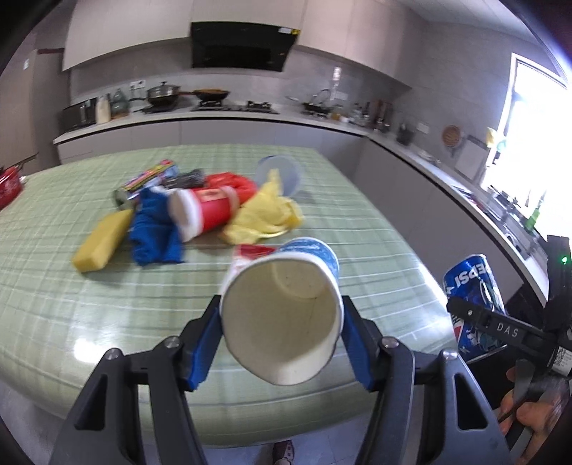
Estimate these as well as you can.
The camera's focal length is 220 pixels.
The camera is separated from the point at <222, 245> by 28 cm.
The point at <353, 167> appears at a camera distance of 195 cm.
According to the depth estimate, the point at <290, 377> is 10 cm from the camera.
